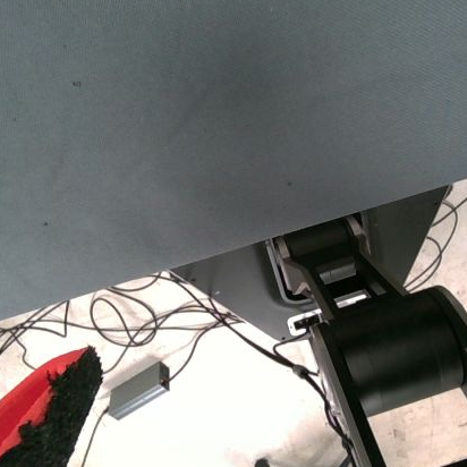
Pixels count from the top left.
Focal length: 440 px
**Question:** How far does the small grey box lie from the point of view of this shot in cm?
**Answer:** 137

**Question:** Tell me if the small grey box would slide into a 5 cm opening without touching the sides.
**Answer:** no

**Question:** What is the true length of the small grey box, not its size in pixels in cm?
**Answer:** 23

